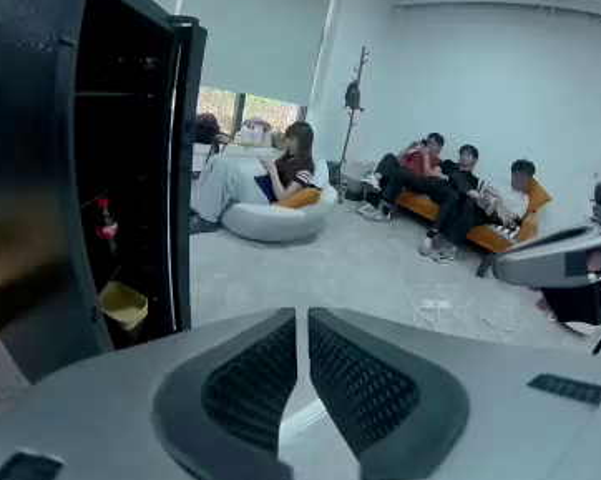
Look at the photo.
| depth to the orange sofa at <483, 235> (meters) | 1.94 |
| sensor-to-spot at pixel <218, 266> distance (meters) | 1.36 |
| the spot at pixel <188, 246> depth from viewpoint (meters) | 0.71 |
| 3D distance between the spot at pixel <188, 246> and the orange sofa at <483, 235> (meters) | 2.30 |
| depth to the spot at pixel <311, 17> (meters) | 2.23 |
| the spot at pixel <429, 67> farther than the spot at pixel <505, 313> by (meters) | 1.12 |
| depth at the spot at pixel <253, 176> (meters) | 1.67 |
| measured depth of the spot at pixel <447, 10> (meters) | 2.09 |
